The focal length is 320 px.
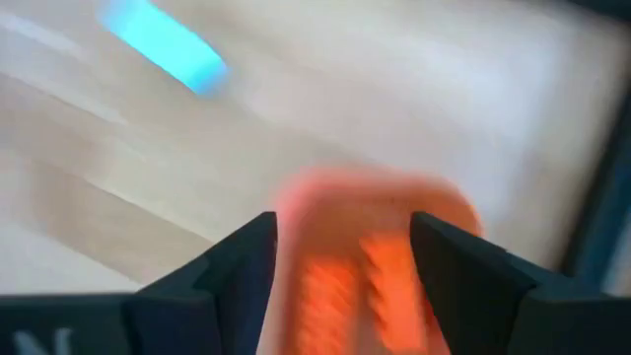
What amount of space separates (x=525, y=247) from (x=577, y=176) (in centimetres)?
5.9

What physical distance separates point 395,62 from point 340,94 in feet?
0.148

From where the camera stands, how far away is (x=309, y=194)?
219mm

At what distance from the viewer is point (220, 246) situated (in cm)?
7.8

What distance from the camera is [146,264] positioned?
0.717ft

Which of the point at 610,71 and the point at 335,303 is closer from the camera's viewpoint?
the point at 335,303

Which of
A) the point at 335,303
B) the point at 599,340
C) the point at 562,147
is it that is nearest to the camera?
the point at 599,340

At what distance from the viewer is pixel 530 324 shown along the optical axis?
2.20 inches

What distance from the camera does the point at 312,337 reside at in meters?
0.189

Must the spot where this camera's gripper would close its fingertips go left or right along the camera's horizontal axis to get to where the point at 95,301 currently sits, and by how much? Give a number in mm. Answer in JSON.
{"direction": "left", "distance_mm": 35}

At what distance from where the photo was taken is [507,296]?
0.062 meters

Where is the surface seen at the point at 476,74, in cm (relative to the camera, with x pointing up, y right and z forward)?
(7.0, 11.3, 22.1)

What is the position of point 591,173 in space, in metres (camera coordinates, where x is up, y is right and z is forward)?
(0.001, 0.184, 0.210)

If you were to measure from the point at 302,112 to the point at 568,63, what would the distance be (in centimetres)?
18.7

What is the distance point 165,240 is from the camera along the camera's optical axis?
0.220m

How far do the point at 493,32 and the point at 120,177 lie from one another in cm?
28.5

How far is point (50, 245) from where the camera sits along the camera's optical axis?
0.223 meters

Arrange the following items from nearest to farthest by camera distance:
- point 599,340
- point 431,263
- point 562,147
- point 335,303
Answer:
1. point 599,340
2. point 431,263
3. point 335,303
4. point 562,147

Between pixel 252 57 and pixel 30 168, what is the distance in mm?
182

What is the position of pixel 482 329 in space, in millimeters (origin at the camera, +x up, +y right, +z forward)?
(-34, 37, 69)

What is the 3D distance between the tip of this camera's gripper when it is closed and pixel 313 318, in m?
0.106

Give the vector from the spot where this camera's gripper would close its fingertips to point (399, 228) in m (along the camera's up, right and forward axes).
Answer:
(-0.017, 0.046, 0.104)

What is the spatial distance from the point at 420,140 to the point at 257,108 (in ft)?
0.379

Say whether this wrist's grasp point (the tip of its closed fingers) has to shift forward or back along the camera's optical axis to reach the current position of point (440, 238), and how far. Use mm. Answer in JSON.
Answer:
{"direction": "back", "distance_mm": 23}

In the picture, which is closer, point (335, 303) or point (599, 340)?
point (599, 340)

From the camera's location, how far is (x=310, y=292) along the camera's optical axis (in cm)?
19.5

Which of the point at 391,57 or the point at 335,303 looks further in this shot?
the point at 391,57
